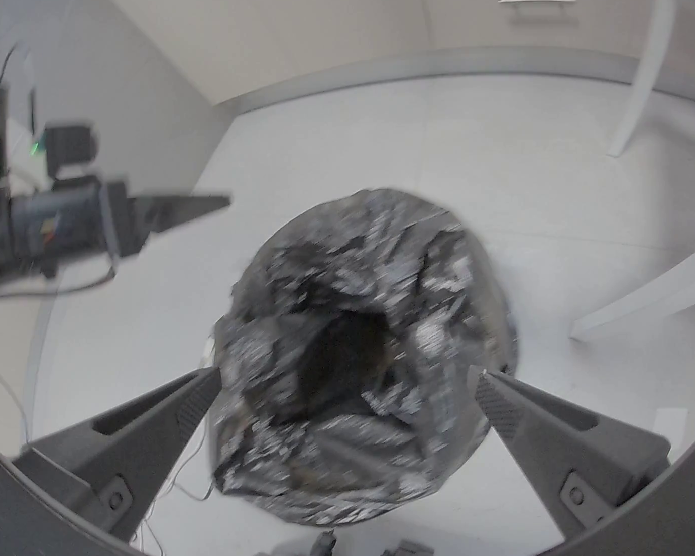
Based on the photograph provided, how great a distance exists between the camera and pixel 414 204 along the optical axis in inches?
7.55

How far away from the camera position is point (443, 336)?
0.553 feet

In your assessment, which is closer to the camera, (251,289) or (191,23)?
(251,289)

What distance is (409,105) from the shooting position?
0.559 meters

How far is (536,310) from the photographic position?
0.349 meters

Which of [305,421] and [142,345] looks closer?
[305,421]

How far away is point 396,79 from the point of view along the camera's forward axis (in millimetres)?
601

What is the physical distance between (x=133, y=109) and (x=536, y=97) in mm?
1101

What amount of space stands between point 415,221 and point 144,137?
875 millimetres

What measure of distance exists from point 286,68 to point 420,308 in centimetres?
76.1

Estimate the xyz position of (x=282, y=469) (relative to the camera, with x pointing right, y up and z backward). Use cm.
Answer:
(-4.1, -12.7, -15.0)

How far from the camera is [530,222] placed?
0.385m

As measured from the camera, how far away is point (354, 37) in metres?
0.459

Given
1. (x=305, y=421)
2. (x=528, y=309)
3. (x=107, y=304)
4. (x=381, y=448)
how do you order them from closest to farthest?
(x=381, y=448) → (x=305, y=421) → (x=528, y=309) → (x=107, y=304)

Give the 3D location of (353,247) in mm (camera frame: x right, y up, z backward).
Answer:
(6, 26, -225)

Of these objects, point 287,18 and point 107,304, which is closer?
point 287,18

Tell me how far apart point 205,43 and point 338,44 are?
41.1cm

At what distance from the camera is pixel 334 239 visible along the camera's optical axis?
229 millimetres

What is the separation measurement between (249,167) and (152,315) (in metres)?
0.557

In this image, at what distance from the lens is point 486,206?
423 millimetres

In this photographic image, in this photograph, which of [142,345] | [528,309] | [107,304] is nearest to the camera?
[528,309]

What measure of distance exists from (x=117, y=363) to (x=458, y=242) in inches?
42.70

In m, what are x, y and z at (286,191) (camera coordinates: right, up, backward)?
(-0.153, 0.217, -0.619)
